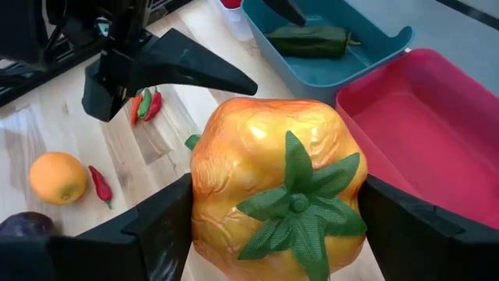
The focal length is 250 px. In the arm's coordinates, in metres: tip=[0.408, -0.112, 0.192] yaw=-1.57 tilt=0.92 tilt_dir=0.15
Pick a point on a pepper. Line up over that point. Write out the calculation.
Pepper: pixel (277, 183)
Where the gripper would land: (278, 185)
Gap right in the picture ≈ 0.002 m
Gap up in the picture ≈ -0.008 m
Picture right, in the arm's axes = (cos(yaw), sin(yaw)) = (cos(-1.57), sin(-1.57)) = (0.001, -1.000)
Picture up, in the arm's axes = (-sin(yaw), cos(yaw)) = (1.000, 0.001)
Move = gap right · picture right + gap up · picture up = 0.002 · (0.001, -1.000) + (-0.008) · (1.000, 0.001) = (-0.008, -0.002) m
New position = tip + move = (0.408, -0.112) + (-0.008, -0.002) = (0.400, -0.114) m
Distance to move = √((-0.008)² + (-0.002)²) = 0.008 m
Lined up before the move (within 0.02 m)? 0.008 < 0.02, so yes
